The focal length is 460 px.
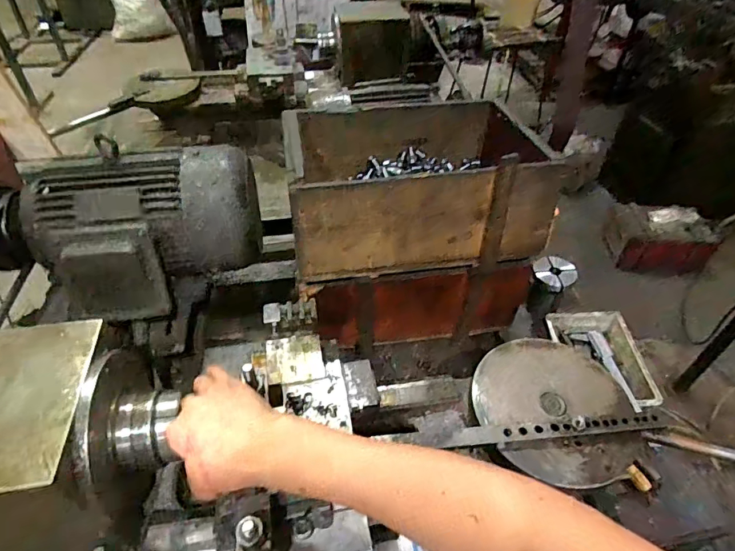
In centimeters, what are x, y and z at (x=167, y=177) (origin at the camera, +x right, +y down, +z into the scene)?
(-27.7, -13.6, 63.6)

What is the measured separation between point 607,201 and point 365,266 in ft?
6.83

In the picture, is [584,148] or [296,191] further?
[584,148]

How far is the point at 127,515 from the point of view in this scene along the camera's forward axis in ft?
1.40

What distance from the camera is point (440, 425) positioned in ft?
1.87

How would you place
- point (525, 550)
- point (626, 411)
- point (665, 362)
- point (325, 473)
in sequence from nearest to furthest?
point (525, 550) → point (325, 473) → point (626, 411) → point (665, 362)

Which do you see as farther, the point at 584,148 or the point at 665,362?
the point at 584,148

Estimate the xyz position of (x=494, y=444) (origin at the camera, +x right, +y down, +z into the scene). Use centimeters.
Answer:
(14.2, 18.8, 50.8)

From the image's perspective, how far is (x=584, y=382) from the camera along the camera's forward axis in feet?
1.87

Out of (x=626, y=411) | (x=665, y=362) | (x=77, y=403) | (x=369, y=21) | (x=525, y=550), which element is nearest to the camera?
(x=525, y=550)

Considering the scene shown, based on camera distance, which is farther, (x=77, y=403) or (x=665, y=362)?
(x=665, y=362)

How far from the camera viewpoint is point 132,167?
25.18 inches

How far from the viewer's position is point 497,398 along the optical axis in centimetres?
54.8

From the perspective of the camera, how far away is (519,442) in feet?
1.65

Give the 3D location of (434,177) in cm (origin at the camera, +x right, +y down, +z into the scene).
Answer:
(8.3, -12.1, 56.3)

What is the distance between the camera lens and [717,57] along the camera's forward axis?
74.20 inches

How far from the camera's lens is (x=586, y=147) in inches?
94.86

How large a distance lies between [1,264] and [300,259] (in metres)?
0.44

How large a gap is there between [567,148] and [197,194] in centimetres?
242.9

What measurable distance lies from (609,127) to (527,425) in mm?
2507

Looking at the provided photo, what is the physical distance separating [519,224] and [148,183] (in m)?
0.52

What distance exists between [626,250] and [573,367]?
1.62m

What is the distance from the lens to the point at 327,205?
557 mm
